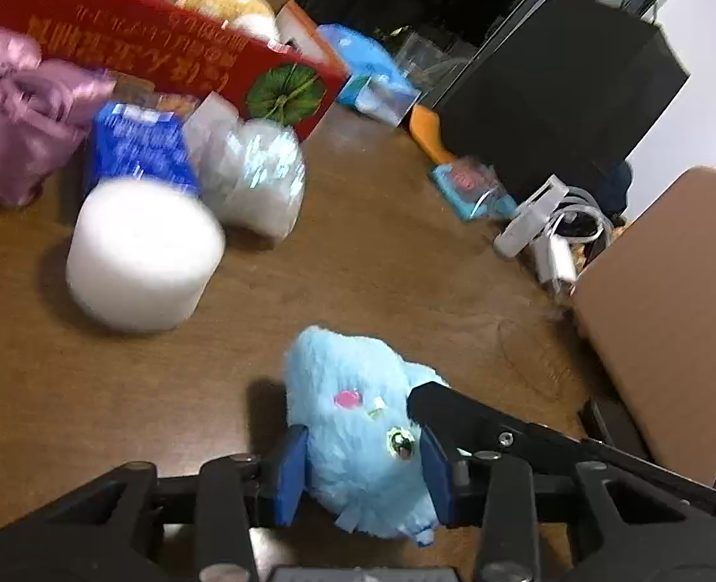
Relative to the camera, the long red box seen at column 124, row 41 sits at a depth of 10.0 inches.
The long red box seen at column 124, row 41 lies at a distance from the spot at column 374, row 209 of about 8.7 inches.
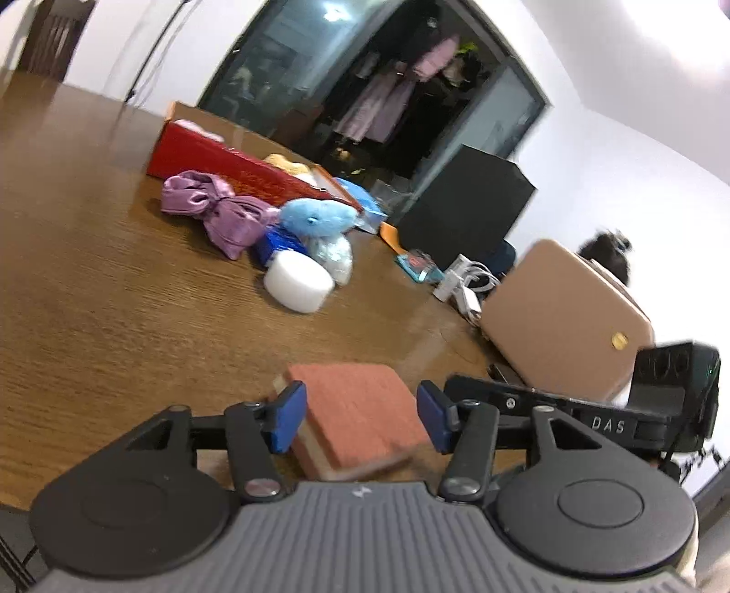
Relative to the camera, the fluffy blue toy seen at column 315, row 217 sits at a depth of 13.4 inches.
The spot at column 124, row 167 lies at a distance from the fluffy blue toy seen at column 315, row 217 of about 9.6 inches.
